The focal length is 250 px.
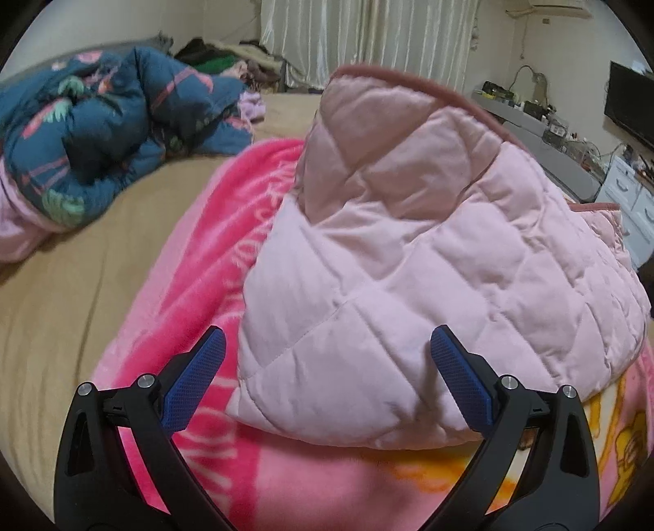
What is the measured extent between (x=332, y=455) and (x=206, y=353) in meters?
0.122

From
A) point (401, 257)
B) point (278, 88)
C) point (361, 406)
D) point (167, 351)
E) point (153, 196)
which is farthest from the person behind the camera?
point (278, 88)

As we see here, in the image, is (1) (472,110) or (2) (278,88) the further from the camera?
(2) (278,88)

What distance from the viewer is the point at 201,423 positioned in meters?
0.138

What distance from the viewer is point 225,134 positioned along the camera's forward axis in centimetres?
52.4

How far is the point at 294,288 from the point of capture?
0.454 ft

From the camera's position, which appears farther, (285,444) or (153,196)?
(153,196)

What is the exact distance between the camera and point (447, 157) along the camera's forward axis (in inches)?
5.74

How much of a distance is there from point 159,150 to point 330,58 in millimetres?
2214

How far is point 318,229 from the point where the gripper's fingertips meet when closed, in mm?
63

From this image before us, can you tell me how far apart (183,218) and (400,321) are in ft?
1.100

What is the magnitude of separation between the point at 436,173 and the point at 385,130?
1.74 inches

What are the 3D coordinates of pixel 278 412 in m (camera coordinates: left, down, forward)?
(0.024, 0.078, 0.110)

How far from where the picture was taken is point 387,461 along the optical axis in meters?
0.133

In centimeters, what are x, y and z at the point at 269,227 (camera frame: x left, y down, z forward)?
(6.9, -3.9, 29.8)

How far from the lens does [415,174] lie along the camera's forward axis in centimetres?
15.0

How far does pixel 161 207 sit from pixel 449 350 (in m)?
0.457

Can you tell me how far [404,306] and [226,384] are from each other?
14.2cm

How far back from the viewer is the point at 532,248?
0.142 metres

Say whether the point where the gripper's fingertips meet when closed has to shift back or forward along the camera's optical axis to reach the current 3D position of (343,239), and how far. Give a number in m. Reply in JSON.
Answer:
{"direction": "forward", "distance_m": 0.023}

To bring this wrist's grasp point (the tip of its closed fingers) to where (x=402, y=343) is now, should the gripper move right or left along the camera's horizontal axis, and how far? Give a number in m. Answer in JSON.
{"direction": "right", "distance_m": 0.037}

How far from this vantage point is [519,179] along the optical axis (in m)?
0.155

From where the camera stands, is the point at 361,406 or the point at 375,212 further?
the point at 375,212

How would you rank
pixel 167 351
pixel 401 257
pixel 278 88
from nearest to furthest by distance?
pixel 401 257 → pixel 167 351 → pixel 278 88

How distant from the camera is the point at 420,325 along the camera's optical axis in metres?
0.124

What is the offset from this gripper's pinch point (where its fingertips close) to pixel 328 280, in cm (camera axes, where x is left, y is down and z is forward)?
(-0.1, -2.3, 0.7)

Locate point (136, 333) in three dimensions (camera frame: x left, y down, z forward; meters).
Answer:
(0.188, 0.073, 0.189)
